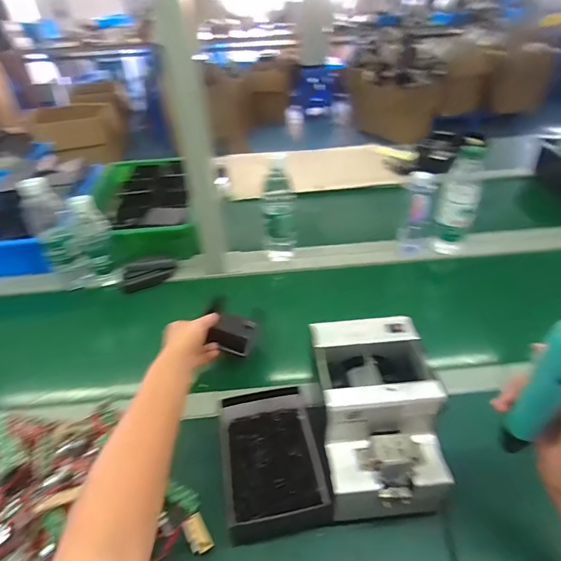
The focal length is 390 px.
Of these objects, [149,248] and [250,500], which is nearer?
[250,500]

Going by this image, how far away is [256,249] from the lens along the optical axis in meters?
0.866

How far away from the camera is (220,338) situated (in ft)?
1.951

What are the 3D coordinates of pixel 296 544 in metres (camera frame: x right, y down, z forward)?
(0.018, 0.294, 0.432)

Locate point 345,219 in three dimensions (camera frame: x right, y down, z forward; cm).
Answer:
(20.5, -19.4, 123.8)

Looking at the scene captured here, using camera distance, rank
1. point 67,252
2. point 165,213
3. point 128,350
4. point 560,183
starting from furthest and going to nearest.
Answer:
point 560,183
point 128,350
point 165,213
point 67,252

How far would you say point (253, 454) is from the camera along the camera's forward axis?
1.638 ft

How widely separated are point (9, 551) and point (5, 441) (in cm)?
11.9

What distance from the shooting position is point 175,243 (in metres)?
0.853

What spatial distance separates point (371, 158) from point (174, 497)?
1237 mm

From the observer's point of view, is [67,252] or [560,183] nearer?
[67,252]

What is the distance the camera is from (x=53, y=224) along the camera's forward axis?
29.50 inches

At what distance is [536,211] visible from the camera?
3.670 feet

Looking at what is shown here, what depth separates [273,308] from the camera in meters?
0.922

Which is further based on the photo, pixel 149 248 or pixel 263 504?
pixel 149 248

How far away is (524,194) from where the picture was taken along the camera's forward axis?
3.606 feet

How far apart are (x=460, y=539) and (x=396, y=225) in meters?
0.827

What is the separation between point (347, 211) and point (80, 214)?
76.8 centimetres

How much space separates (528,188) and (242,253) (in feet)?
2.740

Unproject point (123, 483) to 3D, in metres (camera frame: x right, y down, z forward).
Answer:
(-0.134, 0.173, 0.330)

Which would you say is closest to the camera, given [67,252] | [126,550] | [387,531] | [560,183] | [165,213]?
[126,550]

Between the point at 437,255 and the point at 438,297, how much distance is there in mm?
169

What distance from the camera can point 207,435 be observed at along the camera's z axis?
507mm
